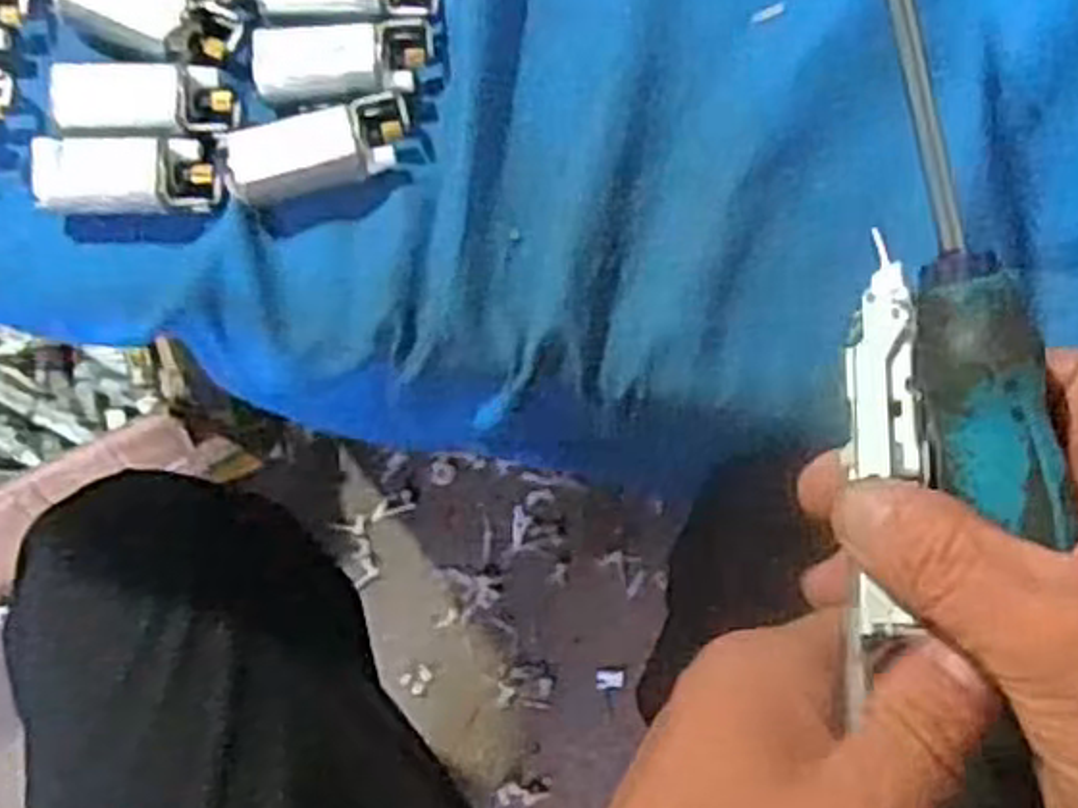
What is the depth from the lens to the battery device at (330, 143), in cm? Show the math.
Edges: (224, 174), (413, 125)
Actual size across the view ≈ 5.1 cm
Size in pixels = √((413 − 224)² + (174 − 125)²) = 195 px
Focal length ≈ 1230 px
Depth = focal length × actual size ÷ size in pixels = 1230 × 5.1 ÷ 195 = 32.2 cm
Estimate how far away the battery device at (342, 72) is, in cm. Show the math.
Edges: (251, 71), (432, 57)
Actual size across the view ≈ 4.9 cm
Size in pixels = √((432 − 251)² + (71 − 57)²) = 182 px
Depth = focal length × actual size ÷ size in pixels = 1230 × 4.9 ÷ 182 = 33.1 cm
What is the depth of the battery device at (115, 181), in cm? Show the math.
Edges: (29, 176), (224, 176)
Actual size across the view ≈ 5.1 cm
Size in pixels = 224 − 29 = 195 px
Depth = focal length × actual size ÷ size in pixels = 1230 × 5.1 ÷ 195 = 32.2 cm
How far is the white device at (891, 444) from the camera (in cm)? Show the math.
Edges: (872, 231), (875, 672)
Actual size across the view ≈ 10.4 cm
Size in pixels = √((875 − 872)² + (672 − 231)²) = 441 px
Depth = focal length × actual size ÷ size in pixels = 1230 × 10.4 ÷ 441 = 29.0 cm
